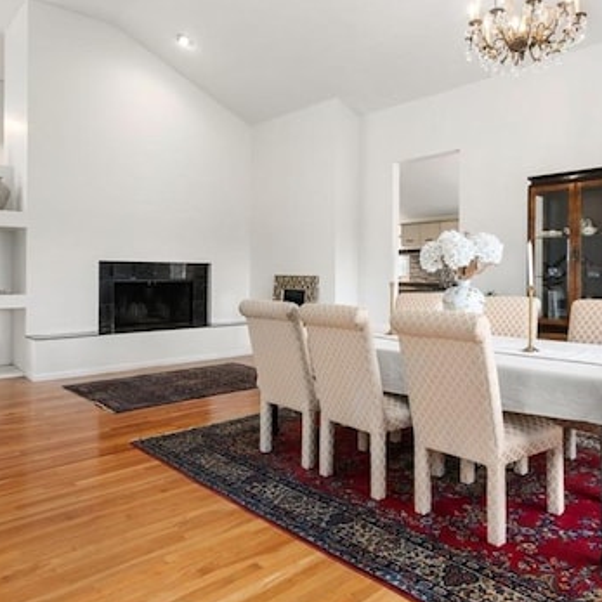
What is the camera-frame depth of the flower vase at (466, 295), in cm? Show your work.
Opposite edges: (442, 297), (485, 297)
Physical span across the view ≈ 23.5 cm
Apparent span = 485 - 442 = 43 px
Focal length ≈ 550 px
Distance from the camera = focal length · physical span / apparent span = 550 · 23.5 / 43 = 300.6 cm
